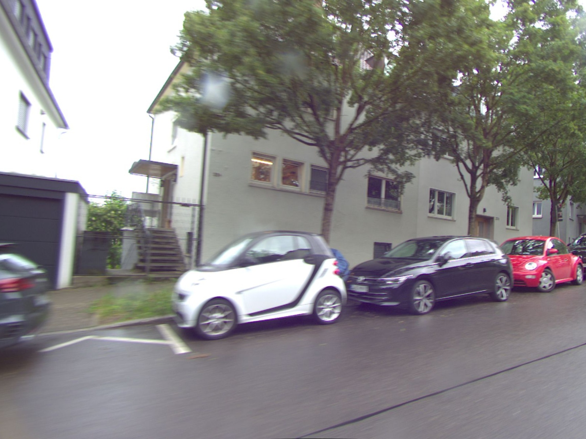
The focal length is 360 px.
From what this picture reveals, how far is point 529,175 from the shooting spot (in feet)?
71.5

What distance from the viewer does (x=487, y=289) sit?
7780 millimetres

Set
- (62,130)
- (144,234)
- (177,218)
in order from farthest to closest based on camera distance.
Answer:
(62,130), (177,218), (144,234)

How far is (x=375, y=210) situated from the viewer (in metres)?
14.9

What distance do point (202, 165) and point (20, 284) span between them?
7495 millimetres

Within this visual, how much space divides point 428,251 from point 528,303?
3.13 metres

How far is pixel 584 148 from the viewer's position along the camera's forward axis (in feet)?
40.3

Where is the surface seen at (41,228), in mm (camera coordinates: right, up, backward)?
(-6265, -209, -9492)

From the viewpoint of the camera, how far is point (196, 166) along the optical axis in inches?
477

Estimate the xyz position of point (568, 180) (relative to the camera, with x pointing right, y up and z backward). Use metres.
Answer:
(12.81, 1.77, -15.93)

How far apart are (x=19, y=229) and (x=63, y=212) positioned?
3.20ft

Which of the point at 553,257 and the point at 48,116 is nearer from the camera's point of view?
the point at 553,257

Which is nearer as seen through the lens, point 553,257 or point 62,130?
point 553,257

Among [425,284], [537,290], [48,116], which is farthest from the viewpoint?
[48,116]

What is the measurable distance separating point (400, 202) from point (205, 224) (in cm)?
872

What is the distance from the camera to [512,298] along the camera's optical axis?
7.77 metres

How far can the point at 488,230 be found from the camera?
19473mm

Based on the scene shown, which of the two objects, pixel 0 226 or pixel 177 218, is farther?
pixel 177 218

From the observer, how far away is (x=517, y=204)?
825 inches

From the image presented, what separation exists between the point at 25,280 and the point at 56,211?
5.95m

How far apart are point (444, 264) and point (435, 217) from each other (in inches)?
417

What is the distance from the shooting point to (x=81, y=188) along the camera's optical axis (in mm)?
11030

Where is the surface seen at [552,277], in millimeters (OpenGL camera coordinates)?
(7285, -1570, -9637)
